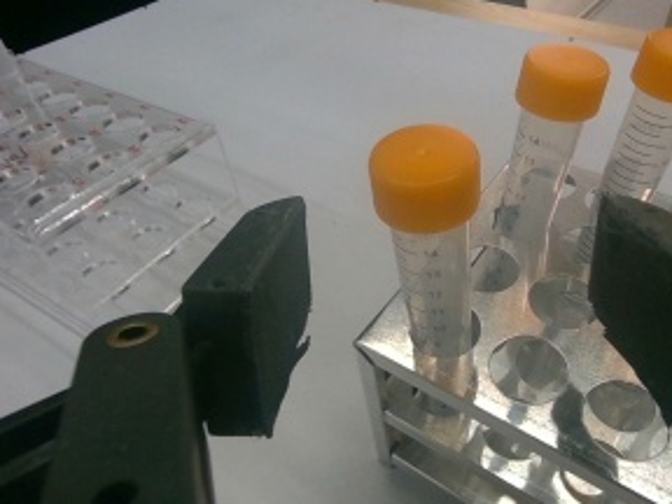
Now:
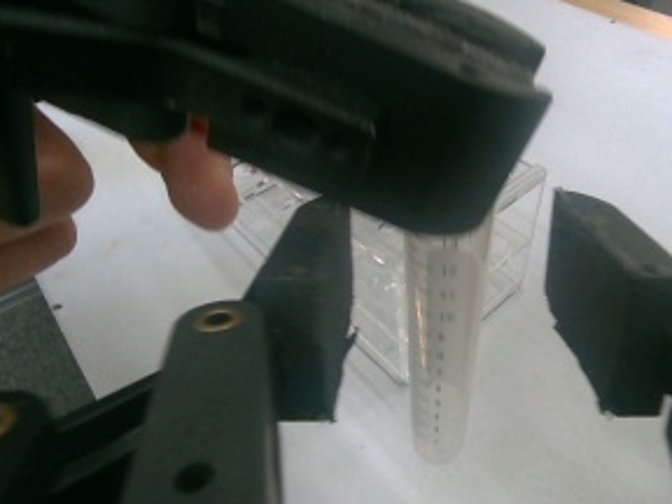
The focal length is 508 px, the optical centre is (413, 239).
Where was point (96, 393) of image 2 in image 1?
out of view
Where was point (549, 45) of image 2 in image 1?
[303, 26]
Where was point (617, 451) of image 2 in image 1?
[323, 367]
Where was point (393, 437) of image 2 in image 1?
hidden
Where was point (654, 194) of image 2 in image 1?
hidden
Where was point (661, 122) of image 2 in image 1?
[405, 79]
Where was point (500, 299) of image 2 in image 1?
hidden
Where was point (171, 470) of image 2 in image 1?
on the gripper
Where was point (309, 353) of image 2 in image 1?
on the gripper
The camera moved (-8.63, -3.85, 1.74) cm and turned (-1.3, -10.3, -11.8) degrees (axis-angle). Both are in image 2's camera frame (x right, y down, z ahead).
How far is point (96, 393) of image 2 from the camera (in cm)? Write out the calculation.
Same point in image 1: out of view, so can't triangulate
Depth by eye ≈ 21.0 cm
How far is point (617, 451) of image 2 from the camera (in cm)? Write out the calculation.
Same point in image 1: (323, 367)
Lens distortion: small
Corrected for the turn = (323, 367) rotated by (1.3, 10.3, 11.8) degrees = (392, 341)
Shift in x = 392 − 617 = -225 px
Pixels from centre = 392 − 413 = -21 px
Depth = (focal length × move right − pixels from centre × move ahead) ÷ shift = (508 × (-8.63) − (-21) × 1.74) ÷ (-225) = (-4384.04 − (-36.54)) ÷ (-225) = -4347.5 ÷ (-225) = 19.3 cm
